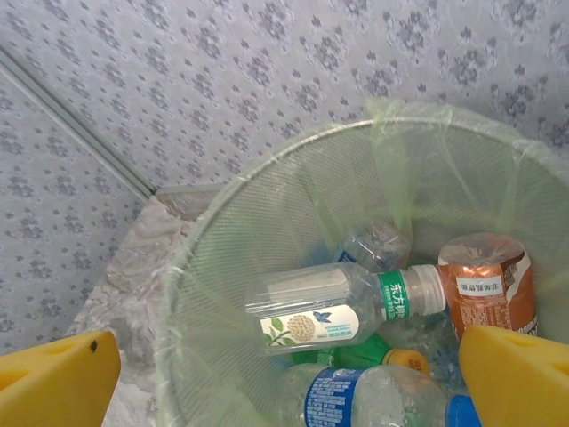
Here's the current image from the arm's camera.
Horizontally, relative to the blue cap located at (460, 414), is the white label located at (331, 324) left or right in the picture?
left

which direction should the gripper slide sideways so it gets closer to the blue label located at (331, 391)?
right

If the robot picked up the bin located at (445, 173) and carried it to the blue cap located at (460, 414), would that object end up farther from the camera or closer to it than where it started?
closer

